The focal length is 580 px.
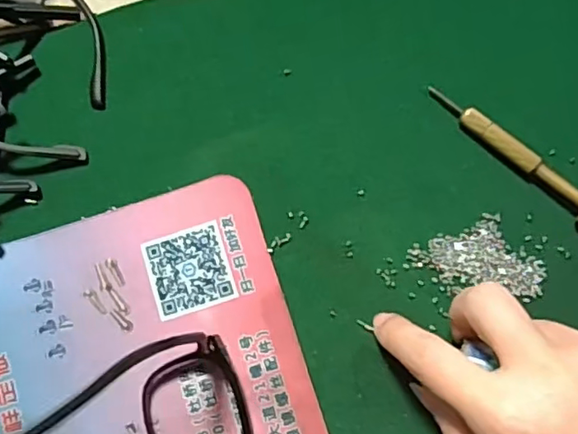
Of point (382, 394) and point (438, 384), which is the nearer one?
point (438, 384)

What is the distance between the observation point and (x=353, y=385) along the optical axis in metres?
0.266

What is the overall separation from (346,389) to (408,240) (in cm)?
7.6

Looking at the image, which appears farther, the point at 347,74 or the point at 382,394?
the point at 347,74

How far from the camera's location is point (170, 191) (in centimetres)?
28.1

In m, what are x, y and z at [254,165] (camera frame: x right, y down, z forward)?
(-0.018, -0.025, 0.286)

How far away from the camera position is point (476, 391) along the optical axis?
21.5 centimetres

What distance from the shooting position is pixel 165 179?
0.283 metres

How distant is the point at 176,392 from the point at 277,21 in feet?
0.624

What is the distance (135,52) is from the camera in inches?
11.66

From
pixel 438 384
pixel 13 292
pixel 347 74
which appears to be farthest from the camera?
pixel 347 74

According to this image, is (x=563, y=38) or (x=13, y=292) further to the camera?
(x=563, y=38)

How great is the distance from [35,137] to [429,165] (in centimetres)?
19.6

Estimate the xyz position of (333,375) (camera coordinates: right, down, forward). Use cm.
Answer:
(2.0, 7.4, 26.7)

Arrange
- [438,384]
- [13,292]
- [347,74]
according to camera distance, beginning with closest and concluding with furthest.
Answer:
[438,384] → [13,292] → [347,74]

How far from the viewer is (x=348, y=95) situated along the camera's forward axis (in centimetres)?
29.2

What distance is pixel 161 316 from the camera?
0.266m

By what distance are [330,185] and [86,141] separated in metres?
0.125

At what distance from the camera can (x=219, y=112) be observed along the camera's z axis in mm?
292

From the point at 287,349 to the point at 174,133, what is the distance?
120 millimetres

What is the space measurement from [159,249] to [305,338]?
3.21 inches

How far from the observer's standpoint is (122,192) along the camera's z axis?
0.281 m

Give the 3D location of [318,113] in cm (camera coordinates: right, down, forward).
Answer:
(1.3, -5.1, 29.1)
